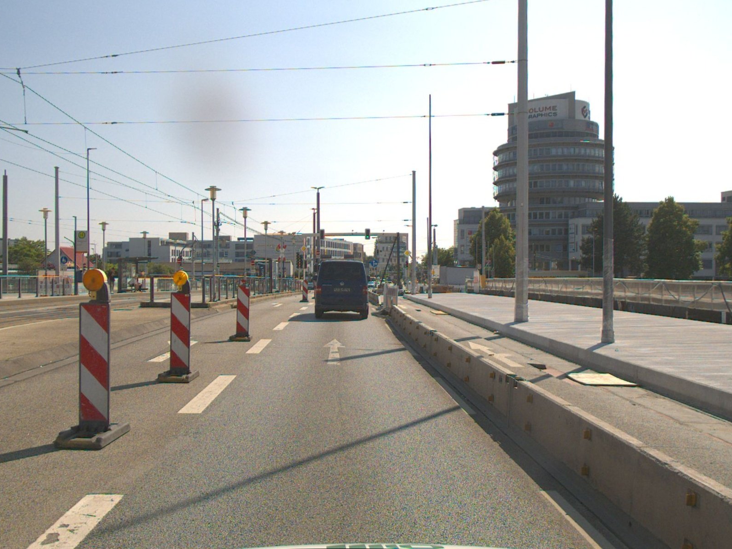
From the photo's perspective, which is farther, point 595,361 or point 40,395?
point 595,361

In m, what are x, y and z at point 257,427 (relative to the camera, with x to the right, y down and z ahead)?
(-1.09, 1.45, 7.35)

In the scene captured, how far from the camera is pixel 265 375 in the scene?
11.1 meters

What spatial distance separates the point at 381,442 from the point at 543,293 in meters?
34.0

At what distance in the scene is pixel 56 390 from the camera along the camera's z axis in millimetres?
9301

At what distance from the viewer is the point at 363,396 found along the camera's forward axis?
923 cm

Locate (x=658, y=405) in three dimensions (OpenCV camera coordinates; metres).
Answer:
(3.73, 1.59, 9.55)

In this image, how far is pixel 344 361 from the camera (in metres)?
13.0

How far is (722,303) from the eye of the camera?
825 inches

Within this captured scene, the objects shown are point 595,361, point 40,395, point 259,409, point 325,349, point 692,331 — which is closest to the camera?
point 259,409

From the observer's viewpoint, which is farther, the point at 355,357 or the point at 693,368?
the point at 355,357

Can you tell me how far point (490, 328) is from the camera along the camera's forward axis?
2292cm

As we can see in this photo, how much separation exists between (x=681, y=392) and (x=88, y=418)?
7733 millimetres

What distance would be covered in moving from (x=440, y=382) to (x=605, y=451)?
557 centimetres

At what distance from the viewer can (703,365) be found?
36.8 feet

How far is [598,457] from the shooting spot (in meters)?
5.16

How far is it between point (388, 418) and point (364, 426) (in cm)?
58

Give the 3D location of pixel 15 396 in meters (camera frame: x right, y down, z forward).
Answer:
(-4.18, 1.40, 8.72)

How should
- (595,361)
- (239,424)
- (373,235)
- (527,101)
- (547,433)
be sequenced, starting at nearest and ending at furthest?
(547,433) → (239,424) → (595,361) → (527,101) → (373,235)

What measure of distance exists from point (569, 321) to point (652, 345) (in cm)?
698

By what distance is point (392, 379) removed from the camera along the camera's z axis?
1085 centimetres

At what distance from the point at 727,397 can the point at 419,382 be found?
3911 millimetres
